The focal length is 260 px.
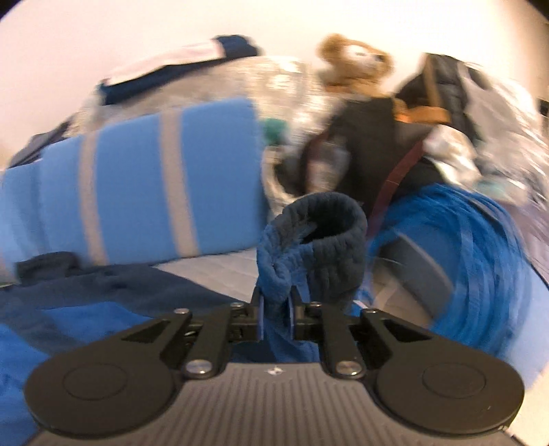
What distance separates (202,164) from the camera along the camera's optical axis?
1.625 ft

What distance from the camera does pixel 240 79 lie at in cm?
56.6

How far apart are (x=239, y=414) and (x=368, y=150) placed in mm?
445

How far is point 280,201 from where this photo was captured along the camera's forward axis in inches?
19.31

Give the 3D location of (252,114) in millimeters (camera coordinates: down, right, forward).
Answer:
(-257, -47, 516)

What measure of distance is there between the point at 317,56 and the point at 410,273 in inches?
28.70

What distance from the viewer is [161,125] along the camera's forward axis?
0.48m

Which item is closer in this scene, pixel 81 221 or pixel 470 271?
pixel 470 271

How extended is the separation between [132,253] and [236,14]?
30.35 inches

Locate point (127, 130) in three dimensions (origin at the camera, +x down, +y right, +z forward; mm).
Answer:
(-224, -325, 465)

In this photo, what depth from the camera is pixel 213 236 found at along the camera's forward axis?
0.53 meters

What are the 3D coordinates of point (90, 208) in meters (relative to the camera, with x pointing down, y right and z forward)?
(-0.052, -0.408, 0.460)

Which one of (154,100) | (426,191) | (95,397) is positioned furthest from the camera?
(154,100)

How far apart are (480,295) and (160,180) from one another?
0.57 meters

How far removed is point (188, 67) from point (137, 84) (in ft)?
0.44

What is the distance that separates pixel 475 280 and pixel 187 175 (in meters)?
0.52

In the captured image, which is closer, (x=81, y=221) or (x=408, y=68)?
(x=81, y=221)

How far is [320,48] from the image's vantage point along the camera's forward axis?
2.079 feet

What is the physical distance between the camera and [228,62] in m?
0.54

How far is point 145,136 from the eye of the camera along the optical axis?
1.542 feet

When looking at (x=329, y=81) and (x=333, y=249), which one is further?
(x=329, y=81)

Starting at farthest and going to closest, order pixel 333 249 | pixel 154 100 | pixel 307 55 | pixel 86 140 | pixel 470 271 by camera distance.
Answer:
1. pixel 307 55
2. pixel 154 100
3. pixel 86 140
4. pixel 470 271
5. pixel 333 249

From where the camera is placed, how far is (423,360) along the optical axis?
0.172ft
